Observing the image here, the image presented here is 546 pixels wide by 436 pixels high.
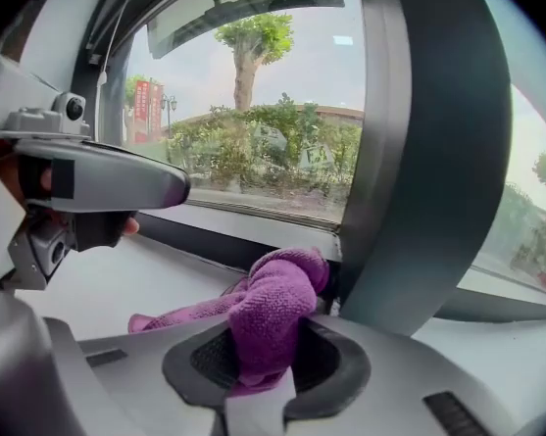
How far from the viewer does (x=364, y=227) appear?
0.315ft

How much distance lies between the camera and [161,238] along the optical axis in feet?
0.681

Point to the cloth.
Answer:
(271,308)

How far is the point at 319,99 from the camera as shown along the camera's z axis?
18.1 cm

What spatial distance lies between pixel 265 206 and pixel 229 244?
0.089 metres

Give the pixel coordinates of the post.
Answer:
(426, 156)

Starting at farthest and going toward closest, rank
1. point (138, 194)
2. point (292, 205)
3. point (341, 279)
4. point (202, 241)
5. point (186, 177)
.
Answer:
point (292, 205) → point (202, 241) → point (341, 279) → point (186, 177) → point (138, 194)

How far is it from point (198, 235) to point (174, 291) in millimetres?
73

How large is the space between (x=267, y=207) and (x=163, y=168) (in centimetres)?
16.5

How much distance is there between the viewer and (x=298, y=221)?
0.202 m

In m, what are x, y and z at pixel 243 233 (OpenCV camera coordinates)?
(-0.033, 0.017, 0.162)

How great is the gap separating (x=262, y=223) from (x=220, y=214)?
0.224ft

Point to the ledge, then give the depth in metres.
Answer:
(153,284), 0.136 metres

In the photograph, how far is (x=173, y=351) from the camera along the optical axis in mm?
39

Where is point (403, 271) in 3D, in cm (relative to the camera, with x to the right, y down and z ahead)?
(7.6, 2.9, 6.6)

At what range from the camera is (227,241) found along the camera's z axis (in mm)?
161

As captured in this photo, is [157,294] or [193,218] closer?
[157,294]

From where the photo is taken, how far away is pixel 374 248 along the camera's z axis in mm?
71

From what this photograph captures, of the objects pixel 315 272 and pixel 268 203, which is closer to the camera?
pixel 315 272

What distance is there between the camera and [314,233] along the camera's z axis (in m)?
0.175
